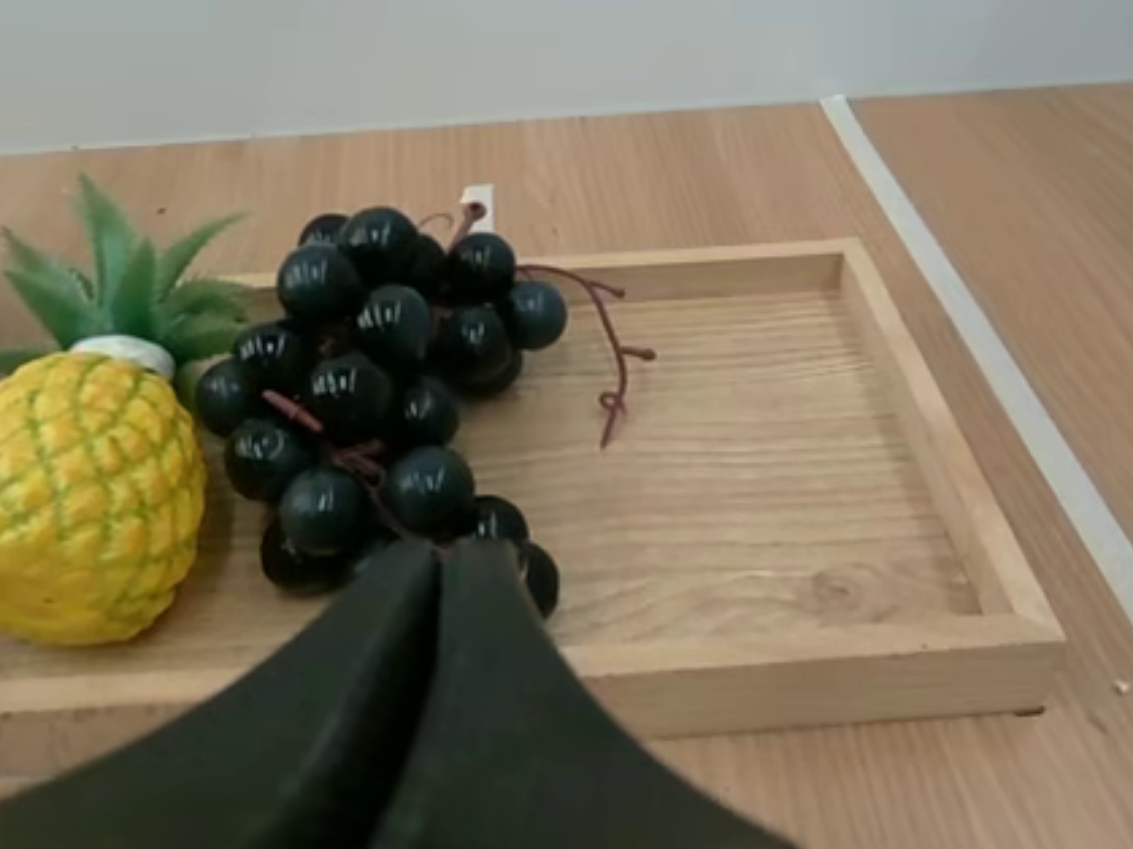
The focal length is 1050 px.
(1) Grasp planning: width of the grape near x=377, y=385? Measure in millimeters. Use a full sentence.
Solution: The real-world width of the grape near x=377, y=385 is close to 21 millimeters.
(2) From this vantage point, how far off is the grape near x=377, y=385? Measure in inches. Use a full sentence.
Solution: The grape near x=377, y=385 appears at a camera distance of 9.9 inches.
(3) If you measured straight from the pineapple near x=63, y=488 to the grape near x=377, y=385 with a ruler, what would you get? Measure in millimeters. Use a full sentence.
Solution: The straight-line distance between the pineapple near x=63, y=488 and the grape near x=377, y=385 is 71 millimeters.
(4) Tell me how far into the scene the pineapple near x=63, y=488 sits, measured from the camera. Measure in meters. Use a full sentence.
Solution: From the lens, the pineapple near x=63, y=488 is about 0.220 meters away.
